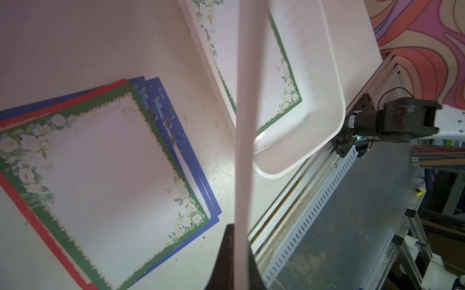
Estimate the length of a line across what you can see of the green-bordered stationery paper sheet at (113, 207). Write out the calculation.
Real size ≈ 24.8 cm
Edge pixels: (56, 111), (149, 267)
Size in pixels = √((149 - 56)² + (267 - 111)²) = 182 px
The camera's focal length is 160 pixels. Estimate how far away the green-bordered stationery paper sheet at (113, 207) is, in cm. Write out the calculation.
Depth = focal length · real size / size in pixels = 160 · 24.8 / 182 = 21.8 cm
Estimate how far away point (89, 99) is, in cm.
21.9
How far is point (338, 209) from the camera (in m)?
0.447
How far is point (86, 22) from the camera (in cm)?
21.7
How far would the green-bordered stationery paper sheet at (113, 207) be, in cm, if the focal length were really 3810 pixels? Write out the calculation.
Depth = focal length · real size / size in pixels = 3810 · 24.8 / 182 = 519.2 cm
